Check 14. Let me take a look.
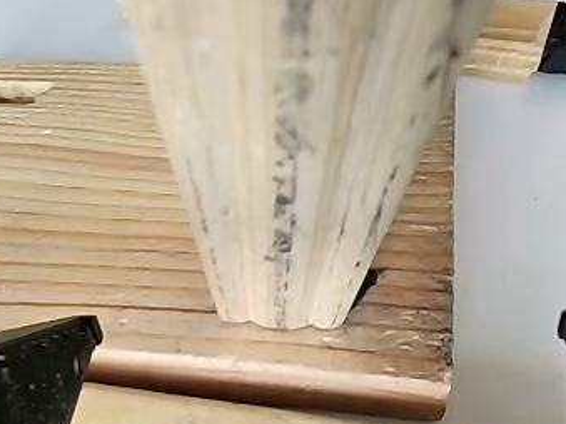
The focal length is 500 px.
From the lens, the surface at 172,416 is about thirteen centimetres away.
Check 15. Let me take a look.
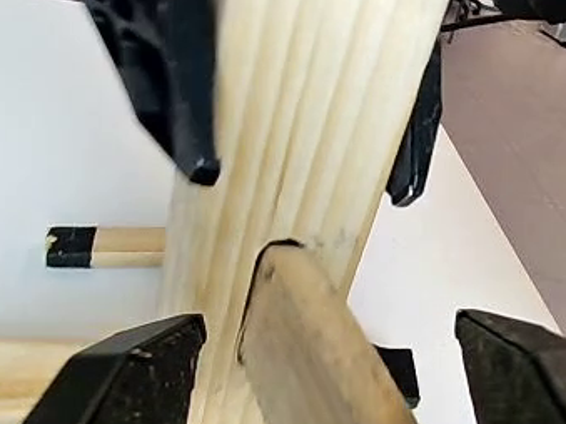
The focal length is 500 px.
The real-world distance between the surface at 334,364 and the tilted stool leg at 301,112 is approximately five centimetres.
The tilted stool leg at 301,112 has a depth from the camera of ten centimetres.
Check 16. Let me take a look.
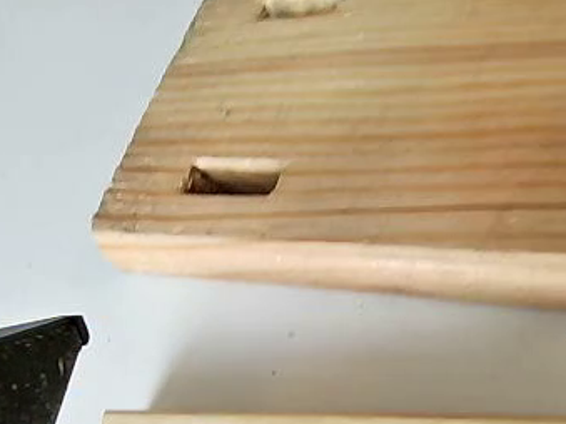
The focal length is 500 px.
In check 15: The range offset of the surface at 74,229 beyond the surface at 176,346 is nineteen centimetres.
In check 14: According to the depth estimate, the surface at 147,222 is seventeen centimetres from the camera.
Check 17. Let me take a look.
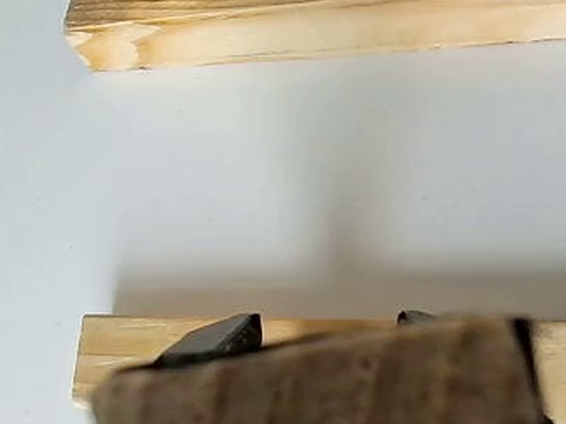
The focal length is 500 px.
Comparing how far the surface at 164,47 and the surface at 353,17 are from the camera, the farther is the surface at 164,47.
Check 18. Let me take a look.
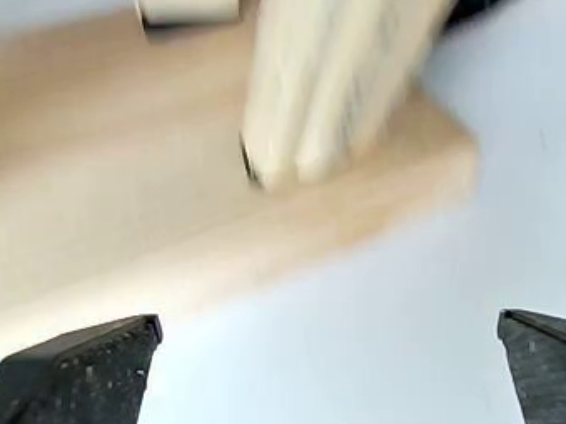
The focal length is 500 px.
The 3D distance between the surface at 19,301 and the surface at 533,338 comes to fourteen centimetres.
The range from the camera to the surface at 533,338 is eight centimetres.
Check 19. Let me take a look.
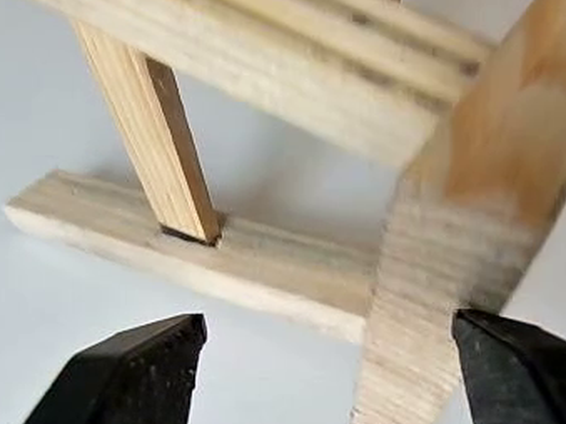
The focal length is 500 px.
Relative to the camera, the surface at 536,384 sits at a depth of six centimetres.
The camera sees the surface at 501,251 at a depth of eight centimetres.
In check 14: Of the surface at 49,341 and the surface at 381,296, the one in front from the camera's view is the surface at 49,341.
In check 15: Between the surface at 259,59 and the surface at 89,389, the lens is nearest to the surface at 89,389.
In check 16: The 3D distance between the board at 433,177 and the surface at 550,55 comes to six centimetres.
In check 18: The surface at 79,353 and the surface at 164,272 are nine centimetres apart.
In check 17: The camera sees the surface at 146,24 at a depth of twenty-two centimetres.
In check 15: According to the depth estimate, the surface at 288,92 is ten centimetres from the camera.
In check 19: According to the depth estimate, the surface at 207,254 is twenty-two centimetres from the camera.
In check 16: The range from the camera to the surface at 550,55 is seventeen centimetres.
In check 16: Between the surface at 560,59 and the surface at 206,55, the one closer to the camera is the surface at 560,59.
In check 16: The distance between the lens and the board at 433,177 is fifteen centimetres.
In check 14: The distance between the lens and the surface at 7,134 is twenty centimetres.
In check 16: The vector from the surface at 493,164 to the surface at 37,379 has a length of thirteen centimetres.
